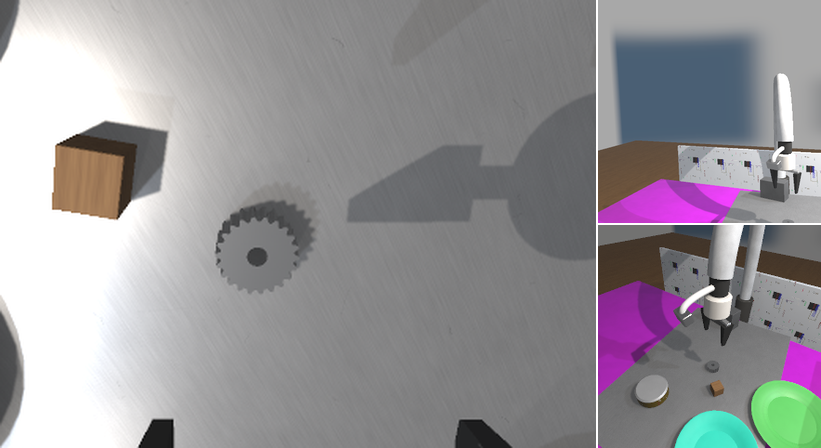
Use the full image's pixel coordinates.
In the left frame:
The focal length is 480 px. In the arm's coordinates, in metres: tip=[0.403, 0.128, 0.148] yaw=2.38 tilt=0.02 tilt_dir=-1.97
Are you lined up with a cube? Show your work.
Cube: at (93, 175)
Spot straight below the gripper: (280, 265)
Gap right in the picture ≈ -0.082 m
Gap up in the picture ≈ 0.047 m
Picture right, in the arm's axes = (cos(yaw), sin(yaw)) = (cos(2.38), sin(2.38)) = (-0.724, 0.690)
Picture up, in the arm's axes = (-sin(yaw), cos(yaw)) = (-0.690, -0.724)
Move = gap right × picture right + gap up × picture up = -0.082 × (-0.724, 0.690) + 0.047 × (-0.690, -0.724) = (0.027, -0.091) m
Target = tip + move = (0.403, 0.128) + (0.027, -0.091) = (0.430, 0.037) m
Length of the move = √(0.027² + (-0.091)²) = 0.095 m
Lined up (within 0.02 m)? 0.095 ≥ 0.02, so no
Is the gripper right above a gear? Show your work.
Gear: at (256, 264)
Spot straight below the gripper: (280, 265)
Gap right in the picture ≈ -0.011 m
Gap up in the picture ≈ 0.000 m
Picture right, in the arm's axes = (cos(yaw), sin(yaw)) = (cos(2.38), sin(2.38)) = (-0.724, 0.690)
Picture up, in the arm's axes = (-sin(yaw), cos(yaw)) = (-0.690, -0.724)
Move = gap right × picture right + gap up × picture up = -0.011 × (-0.724, 0.690) + 0.000 × (-0.690, -0.724) = (0.008, -0.008) m
Target = tip + move = (0.403, 0.128) + (0.008, -0.008) = (0.411, 0.120) m
Length of the move = √(0.008² + (-0.008)²) = 0.011 m
Lined up (within 0.02 m)? 0.011 < 0.02, so yes
